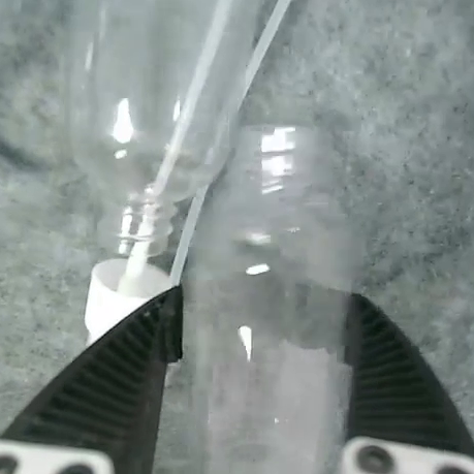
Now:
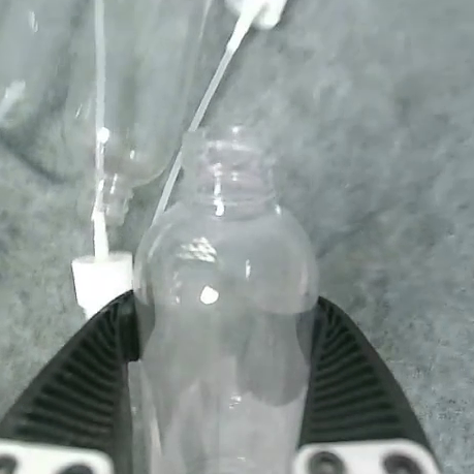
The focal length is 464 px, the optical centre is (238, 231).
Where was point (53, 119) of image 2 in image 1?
[17, 73]
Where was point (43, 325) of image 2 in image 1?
[13, 344]
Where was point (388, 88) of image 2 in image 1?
out of view
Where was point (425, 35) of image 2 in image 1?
out of view
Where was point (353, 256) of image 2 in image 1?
[426, 287]
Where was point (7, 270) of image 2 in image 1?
out of view
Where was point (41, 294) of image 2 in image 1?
[9, 308]
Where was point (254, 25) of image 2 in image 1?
out of view
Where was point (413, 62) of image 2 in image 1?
out of view
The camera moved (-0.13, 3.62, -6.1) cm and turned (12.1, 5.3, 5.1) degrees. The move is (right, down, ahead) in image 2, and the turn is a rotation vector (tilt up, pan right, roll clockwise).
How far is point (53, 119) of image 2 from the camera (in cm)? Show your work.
Same point in image 1: (17, 73)
Lens distortion: small
Corrected for the turn = (17, 73) rotated by (-12.1, -5.3, -5.1) degrees = (-36, 193)
Shift in x = -36 - 53 = -89 px
Pixels from centre = -36 - 238 = -274 px
Depth = (focal length * move right - pixels from centre * move ahead) / shift = (464 * (-0.13) - (-274) * (-6.1)) / (-89) = (-60.32 - 1671.4) / (-89) = -1731.72 / (-89) = 19.5 cm
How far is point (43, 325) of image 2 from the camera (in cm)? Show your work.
Same point in image 1: (13, 344)
Lens distortion: small
Corrected for the turn = (13, 344) rotated by (-12.1, -5.3, -5.1) degrees = (-48, 490)
Shift in y = 490 - 325 = 165 px
Pixels from centre = 490 - 231 = 259 px
Depth = (focal length * move down - pixels from centre * move ahead) / shift = (464 * 3.62 - 259 * (-6.1)) / 165 = (1679.68 - (-1579.9)) / 165 = 3259.58 / 165 = 19.8 cm
